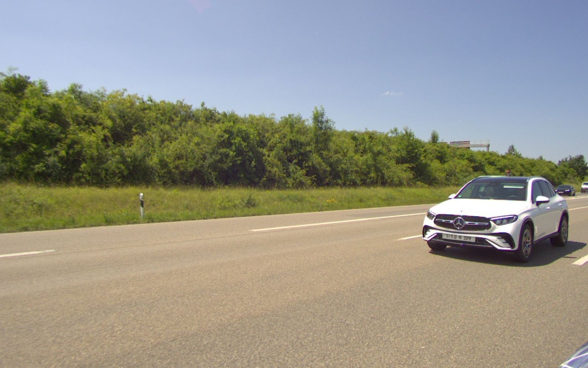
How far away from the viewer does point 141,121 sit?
25.1 meters

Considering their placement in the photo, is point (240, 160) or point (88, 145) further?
point (240, 160)

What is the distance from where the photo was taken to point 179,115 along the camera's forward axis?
27394 millimetres

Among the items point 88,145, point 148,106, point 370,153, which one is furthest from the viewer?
point 370,153

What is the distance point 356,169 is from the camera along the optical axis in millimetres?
34028

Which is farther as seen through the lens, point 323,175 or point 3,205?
point 323,175

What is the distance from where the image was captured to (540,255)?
7.83m

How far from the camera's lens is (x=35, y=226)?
36.2 ft

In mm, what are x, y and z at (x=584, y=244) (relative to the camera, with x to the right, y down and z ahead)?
(6975, 1396, 9322)

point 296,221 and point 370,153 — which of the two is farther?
point 370,153

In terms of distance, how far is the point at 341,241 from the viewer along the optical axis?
9.42 meters

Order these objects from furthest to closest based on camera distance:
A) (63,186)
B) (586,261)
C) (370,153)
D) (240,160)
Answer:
(370,153), (240,160), (63,186), (586,261)

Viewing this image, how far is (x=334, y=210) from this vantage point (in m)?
19.4

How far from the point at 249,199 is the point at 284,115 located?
18514mm

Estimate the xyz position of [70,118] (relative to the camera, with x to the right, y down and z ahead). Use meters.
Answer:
(-11.91, -3.38, 19.24)

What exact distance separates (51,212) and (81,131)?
10.1 meters

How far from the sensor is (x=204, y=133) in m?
25.6

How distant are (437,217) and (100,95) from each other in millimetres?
22469

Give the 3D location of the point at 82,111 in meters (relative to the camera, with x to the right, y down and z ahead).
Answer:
(-12.79, -4.21, 21.81)

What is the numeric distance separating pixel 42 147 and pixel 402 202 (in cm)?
2148

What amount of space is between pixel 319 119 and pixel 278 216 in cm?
1872

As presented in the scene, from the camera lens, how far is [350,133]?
41.8 meters

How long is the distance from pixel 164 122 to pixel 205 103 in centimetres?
531
